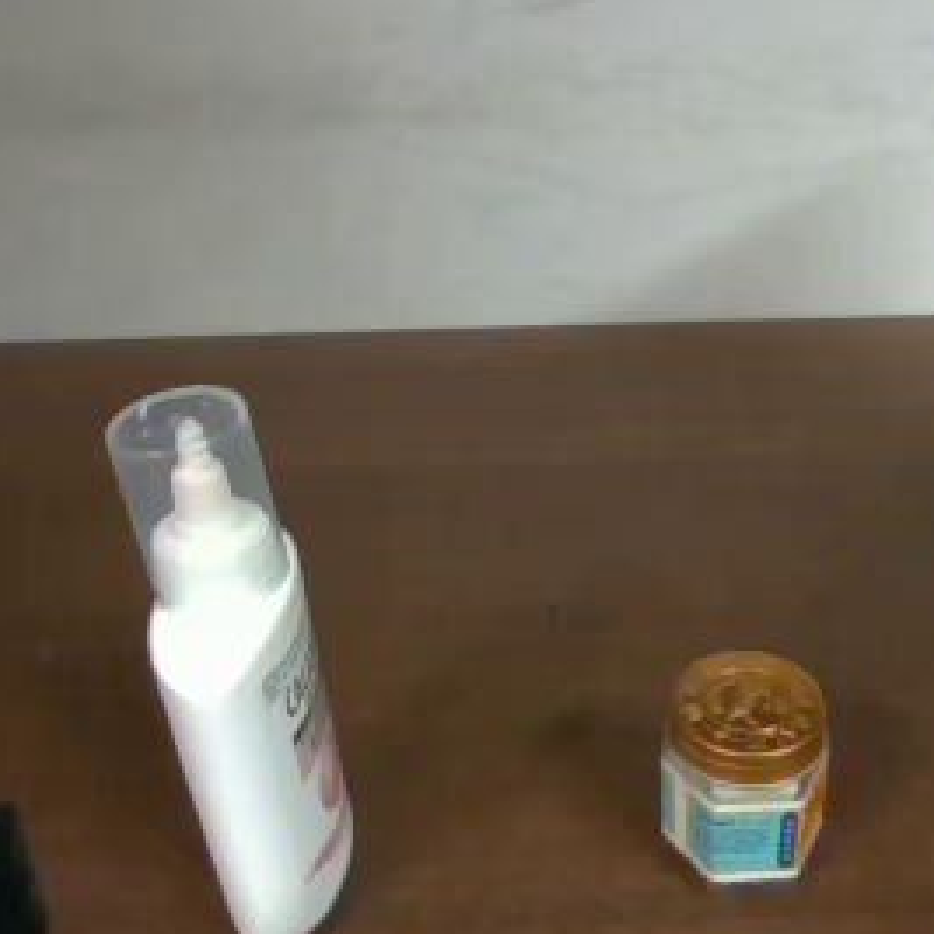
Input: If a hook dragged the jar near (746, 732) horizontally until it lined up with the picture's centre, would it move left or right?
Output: left
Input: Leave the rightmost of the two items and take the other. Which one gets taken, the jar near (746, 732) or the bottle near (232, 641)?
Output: the bottle
